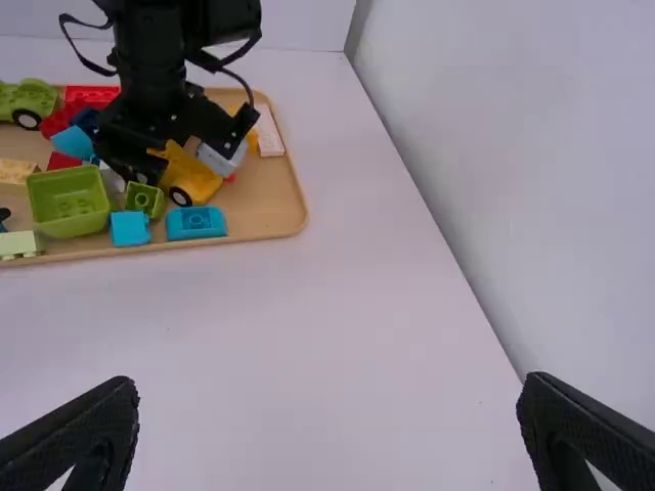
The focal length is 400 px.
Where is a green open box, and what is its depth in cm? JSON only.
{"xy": [69, 202], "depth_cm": 40.7}
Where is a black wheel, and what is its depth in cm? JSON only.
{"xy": [180, 196], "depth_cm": 44.8}
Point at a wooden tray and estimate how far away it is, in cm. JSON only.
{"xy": [275, 204], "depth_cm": 49.6}
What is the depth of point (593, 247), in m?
0.374
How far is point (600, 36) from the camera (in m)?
0.350
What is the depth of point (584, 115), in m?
0.369
